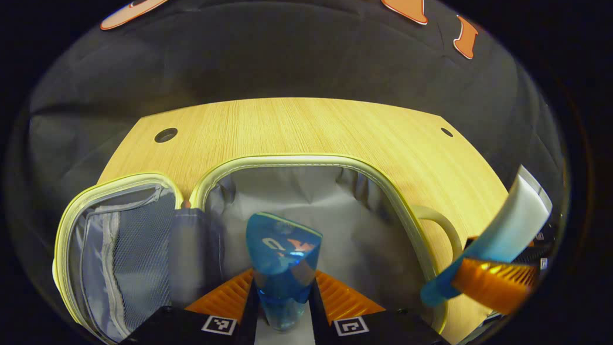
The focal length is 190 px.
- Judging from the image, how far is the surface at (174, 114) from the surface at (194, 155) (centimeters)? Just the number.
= 21.0
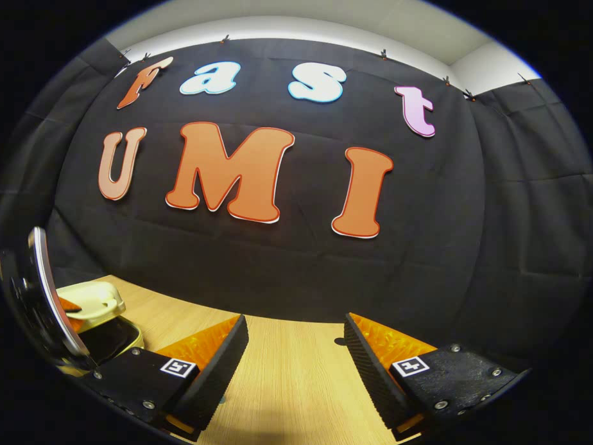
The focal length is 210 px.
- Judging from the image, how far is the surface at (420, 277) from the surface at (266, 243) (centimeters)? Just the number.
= 56.6
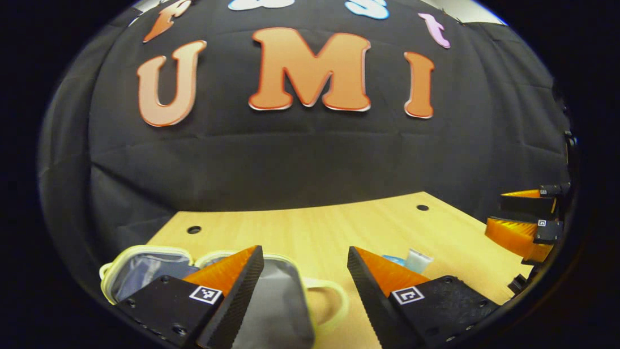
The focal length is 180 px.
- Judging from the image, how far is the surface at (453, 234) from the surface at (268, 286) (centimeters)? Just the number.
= 60.9
